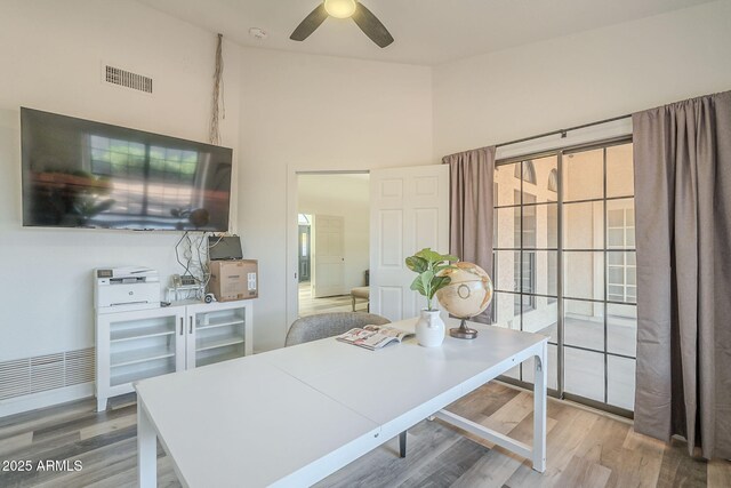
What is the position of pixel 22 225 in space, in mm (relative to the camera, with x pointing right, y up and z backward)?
(-2413, 128, -2354)

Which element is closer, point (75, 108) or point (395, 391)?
point (395, 391)

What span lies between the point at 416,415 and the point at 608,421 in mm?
2203

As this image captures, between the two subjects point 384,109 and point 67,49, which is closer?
point 67,49

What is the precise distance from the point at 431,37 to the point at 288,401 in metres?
3.17

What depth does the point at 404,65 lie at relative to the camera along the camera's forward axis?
3.58 metres

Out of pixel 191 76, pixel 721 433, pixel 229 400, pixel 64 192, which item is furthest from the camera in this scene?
pixel 191 76

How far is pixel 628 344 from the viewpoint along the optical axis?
2811mm

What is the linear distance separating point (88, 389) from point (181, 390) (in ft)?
7.59

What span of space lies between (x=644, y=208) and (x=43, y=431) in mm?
4223

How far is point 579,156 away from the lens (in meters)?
2.89

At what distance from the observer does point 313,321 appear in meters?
2.00

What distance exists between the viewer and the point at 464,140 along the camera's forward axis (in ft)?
10.9

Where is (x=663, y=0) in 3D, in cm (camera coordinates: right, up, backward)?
(195, 159, -219)

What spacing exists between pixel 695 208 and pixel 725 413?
1209 mm

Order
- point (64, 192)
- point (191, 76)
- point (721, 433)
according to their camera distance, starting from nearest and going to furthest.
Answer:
point (721, 433) < point (64, 192) < point (191, 76)

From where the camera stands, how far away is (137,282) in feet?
8.58

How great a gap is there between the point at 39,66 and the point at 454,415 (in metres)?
3.86

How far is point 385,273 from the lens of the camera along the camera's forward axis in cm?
342

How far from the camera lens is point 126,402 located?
2604mm

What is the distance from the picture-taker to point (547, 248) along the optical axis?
2891 millimetres

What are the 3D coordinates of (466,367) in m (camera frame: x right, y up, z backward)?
(0.41, -0.50, -1.36)

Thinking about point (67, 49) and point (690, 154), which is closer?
point (690, 154)
